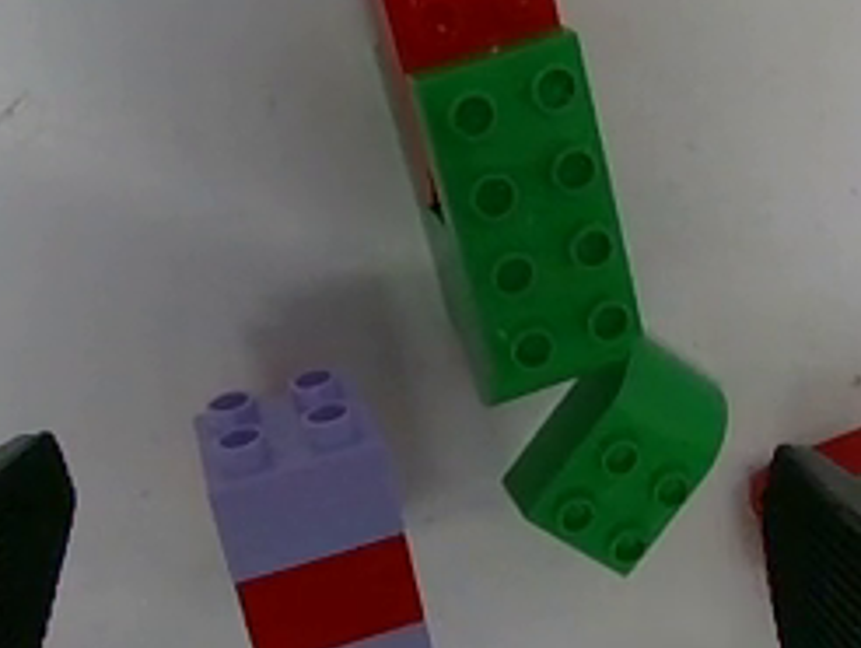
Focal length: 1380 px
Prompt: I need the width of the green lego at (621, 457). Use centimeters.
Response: roughly 3.5 centimeters

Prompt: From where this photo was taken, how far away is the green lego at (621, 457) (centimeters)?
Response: roughly 30.2 centimeters

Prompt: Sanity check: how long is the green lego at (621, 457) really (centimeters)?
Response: roughly 5.0 centimeters

